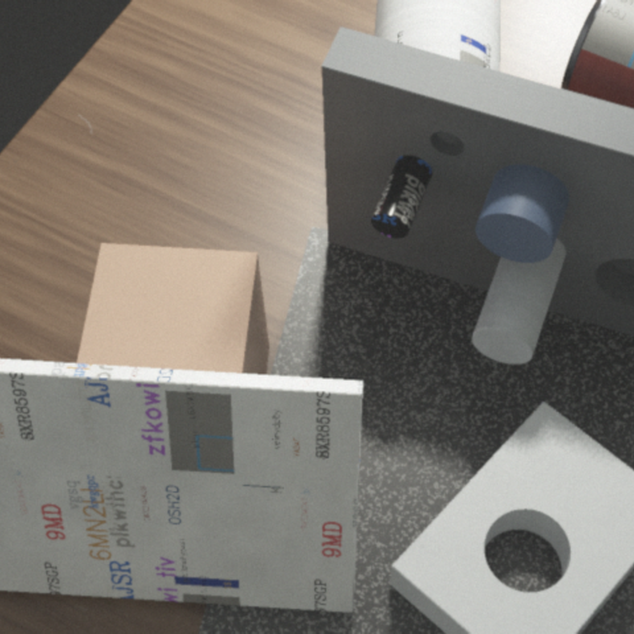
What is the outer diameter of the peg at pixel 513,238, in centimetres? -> 3.4
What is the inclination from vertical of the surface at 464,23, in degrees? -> 68
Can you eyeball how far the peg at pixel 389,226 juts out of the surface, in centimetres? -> 3.3
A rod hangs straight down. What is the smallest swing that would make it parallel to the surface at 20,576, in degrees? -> 23
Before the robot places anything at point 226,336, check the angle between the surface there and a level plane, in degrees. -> 0
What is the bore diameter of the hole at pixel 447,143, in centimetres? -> 1.5
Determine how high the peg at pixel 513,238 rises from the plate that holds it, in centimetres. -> 2.6
